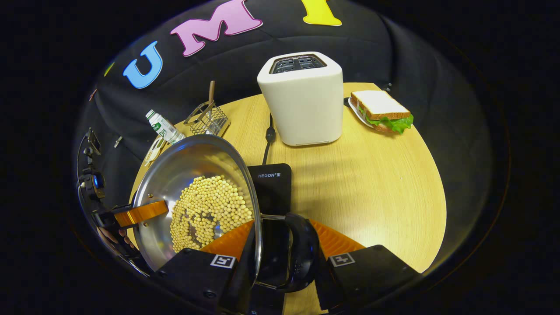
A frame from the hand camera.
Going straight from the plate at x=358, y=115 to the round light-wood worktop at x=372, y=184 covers 17.4 centimeters.
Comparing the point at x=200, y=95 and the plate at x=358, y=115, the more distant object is the point at x=200, y=95.
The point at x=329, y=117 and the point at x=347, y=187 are 12.8 centimeters apart.
